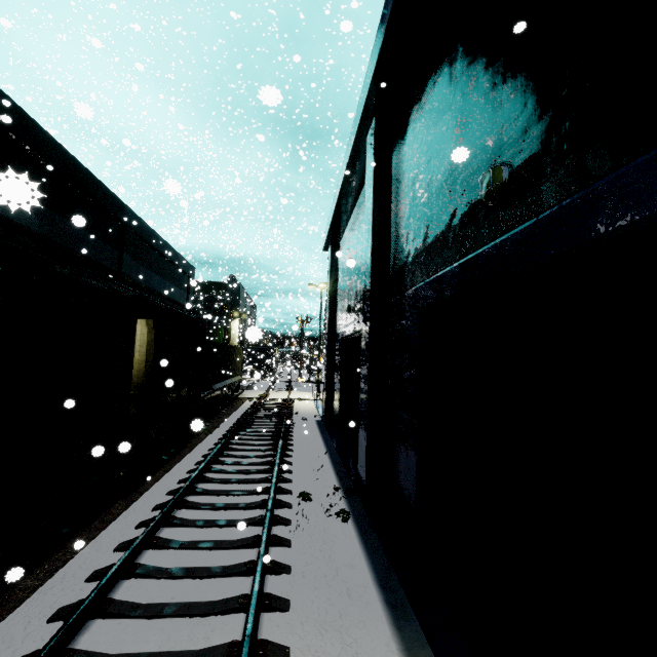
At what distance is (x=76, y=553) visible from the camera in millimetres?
5719

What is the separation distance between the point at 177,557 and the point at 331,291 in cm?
1440

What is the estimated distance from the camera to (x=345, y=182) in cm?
1210

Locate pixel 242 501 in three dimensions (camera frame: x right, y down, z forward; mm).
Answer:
(-2034, 4106, 7797)

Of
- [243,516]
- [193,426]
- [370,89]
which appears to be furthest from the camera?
[370,89]

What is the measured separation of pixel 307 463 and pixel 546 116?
34.8 feet

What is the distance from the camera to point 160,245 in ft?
70.3

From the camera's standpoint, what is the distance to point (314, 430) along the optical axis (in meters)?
16.2

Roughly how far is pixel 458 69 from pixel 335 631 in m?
8.28

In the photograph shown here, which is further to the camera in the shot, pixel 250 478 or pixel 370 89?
pixel 250 478

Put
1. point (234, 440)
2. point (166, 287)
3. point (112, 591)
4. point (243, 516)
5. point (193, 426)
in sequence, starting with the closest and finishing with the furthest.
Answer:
point (193, 426) → point (112, 591) → point (243, 516) → point (234, 440) → point (166, 287)

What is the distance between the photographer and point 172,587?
15.8 feet

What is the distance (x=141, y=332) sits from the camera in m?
14.5

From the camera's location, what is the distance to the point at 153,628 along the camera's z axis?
4.11 meters

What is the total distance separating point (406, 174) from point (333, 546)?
7.95 m

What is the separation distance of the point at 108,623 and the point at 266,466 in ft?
20.6

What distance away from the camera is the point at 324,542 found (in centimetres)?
634

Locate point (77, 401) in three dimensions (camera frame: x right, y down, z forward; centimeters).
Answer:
(-475, 139, 622)

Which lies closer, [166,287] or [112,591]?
[112,591]

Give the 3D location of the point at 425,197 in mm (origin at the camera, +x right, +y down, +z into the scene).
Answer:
(1849, -2495, 6262)

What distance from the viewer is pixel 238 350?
88.2ft

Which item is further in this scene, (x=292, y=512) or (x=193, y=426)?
(x=292, y=512)

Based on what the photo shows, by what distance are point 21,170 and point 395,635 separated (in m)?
15.7
